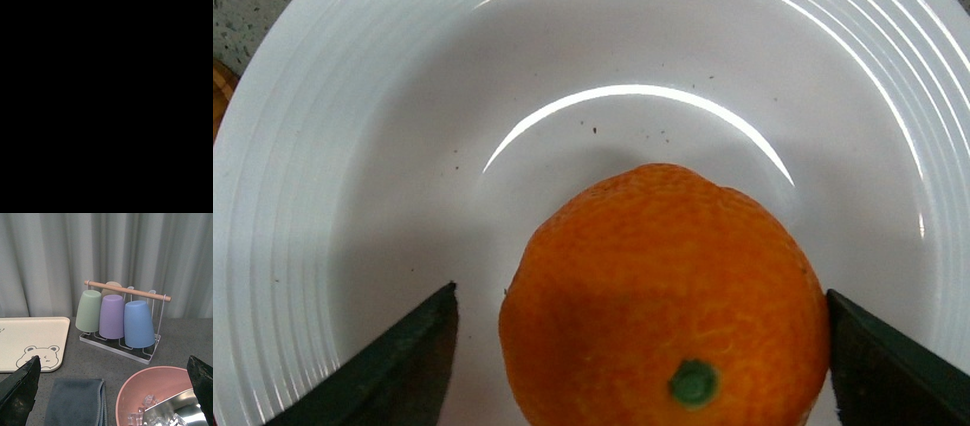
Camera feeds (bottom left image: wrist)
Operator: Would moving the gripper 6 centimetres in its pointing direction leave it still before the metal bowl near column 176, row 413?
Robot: yes
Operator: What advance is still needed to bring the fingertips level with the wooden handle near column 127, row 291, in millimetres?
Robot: That'd be 412 millimetres.
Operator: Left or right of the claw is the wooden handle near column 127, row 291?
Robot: Right, that's it.
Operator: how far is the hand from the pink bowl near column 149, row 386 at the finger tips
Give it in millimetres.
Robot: The fingertips are 289 millimetres from the pink bowl near column 149, row 386.
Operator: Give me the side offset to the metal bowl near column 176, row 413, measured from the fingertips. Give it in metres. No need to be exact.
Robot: Should be 0.14 metres to the right.
